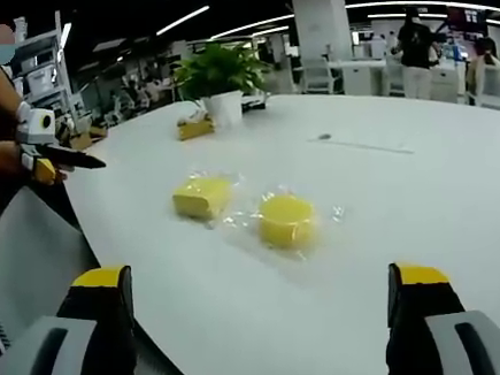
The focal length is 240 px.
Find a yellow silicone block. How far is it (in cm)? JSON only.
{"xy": [286, 216], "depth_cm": 31.7}
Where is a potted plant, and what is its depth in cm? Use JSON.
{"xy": [223, 73], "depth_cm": 83.7}
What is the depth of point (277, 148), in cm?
63.7
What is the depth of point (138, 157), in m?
0.796
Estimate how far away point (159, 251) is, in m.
0.337
